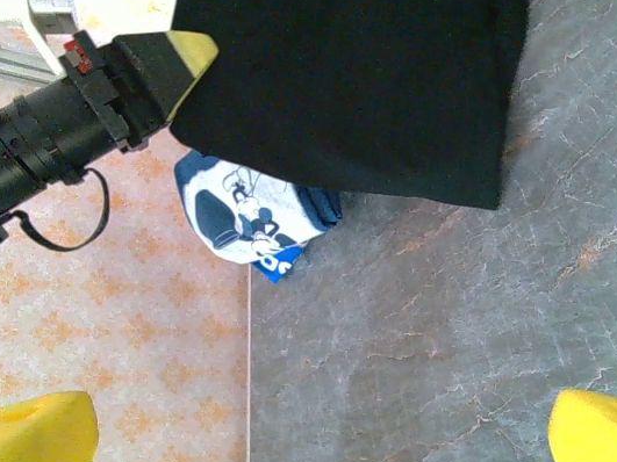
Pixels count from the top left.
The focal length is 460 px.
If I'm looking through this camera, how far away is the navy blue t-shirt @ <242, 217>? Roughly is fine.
~22 inches.
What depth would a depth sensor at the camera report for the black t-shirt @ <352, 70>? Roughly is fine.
~14 inches.
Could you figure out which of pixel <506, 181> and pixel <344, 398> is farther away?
Pixel <344, 398>.
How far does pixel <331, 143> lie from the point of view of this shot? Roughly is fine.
~14 inches.
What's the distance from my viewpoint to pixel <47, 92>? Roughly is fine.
~12 inches.
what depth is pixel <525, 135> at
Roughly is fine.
~13 inches.
